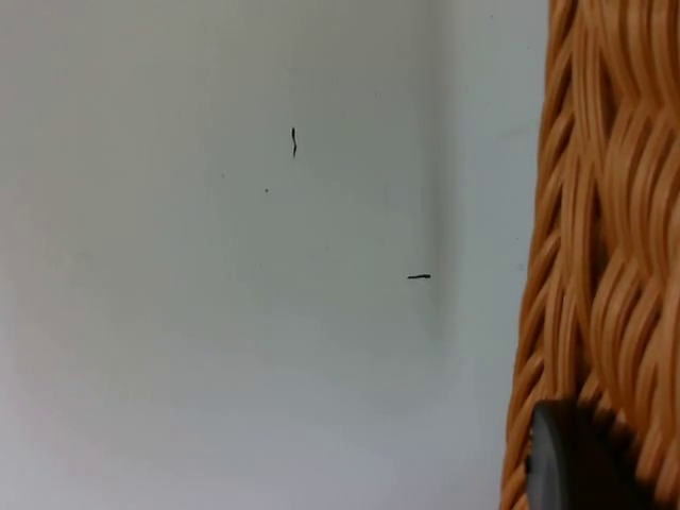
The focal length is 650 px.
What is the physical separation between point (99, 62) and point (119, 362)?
0.13 meters

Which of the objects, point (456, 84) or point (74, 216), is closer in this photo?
point (74, 216)

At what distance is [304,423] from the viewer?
0.34m

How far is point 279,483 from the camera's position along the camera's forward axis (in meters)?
0.34

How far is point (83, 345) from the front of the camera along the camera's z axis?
0.29 meters

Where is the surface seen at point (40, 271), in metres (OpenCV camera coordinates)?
(-0.130, 0.002, 0.281)

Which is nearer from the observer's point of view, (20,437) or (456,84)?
(20,437)

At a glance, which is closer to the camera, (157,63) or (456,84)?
(157,63)

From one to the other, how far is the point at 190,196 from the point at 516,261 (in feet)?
0.62

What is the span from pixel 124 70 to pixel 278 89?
0.07 m

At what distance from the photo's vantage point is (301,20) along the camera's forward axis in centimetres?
30.5

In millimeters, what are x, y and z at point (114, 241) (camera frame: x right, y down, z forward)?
(-102, -11, 290)

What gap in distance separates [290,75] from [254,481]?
20.3 centimetres

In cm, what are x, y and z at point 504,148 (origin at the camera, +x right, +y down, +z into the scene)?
(8.8, -6.5, 35.9)

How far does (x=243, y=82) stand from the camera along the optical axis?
29.9cm

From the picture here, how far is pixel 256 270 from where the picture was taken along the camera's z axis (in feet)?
1.04

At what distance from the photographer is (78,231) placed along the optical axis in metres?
0.28

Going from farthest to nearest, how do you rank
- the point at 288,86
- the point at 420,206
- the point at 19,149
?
1. the point at 420,206
2. the point at 288,86
3. the point at 19,149

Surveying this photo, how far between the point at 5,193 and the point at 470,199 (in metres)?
0.23

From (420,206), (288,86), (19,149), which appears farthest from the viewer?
(420,206)

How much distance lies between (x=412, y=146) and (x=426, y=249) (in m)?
0.06

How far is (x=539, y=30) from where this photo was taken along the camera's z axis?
354 mm

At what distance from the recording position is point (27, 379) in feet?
0.94
